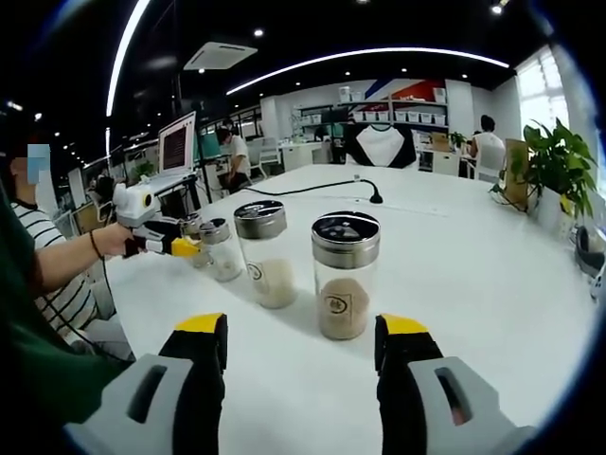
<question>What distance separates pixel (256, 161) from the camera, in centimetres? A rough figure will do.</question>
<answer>~253 centimetres</answer>
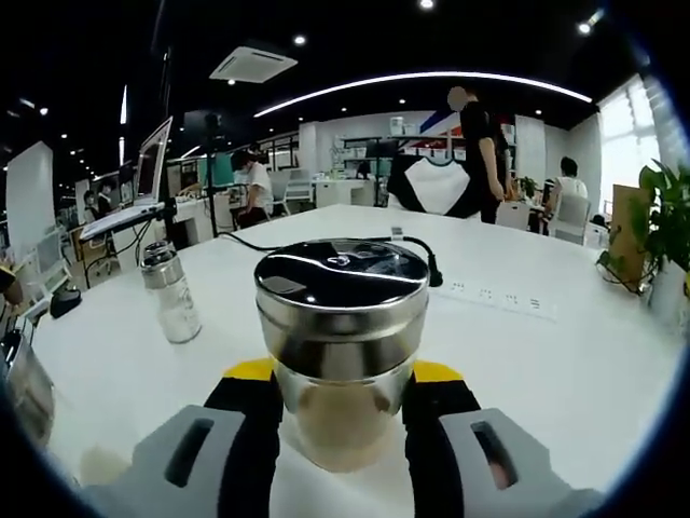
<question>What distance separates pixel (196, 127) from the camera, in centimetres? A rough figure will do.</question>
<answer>~135 centimetres</answer>
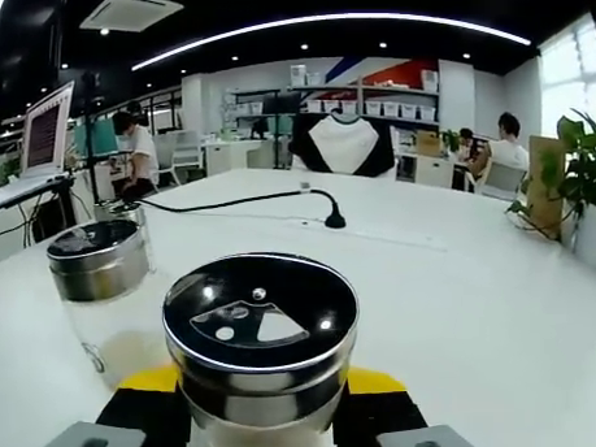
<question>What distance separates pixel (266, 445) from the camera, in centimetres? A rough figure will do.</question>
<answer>~6 centimetres</answer>
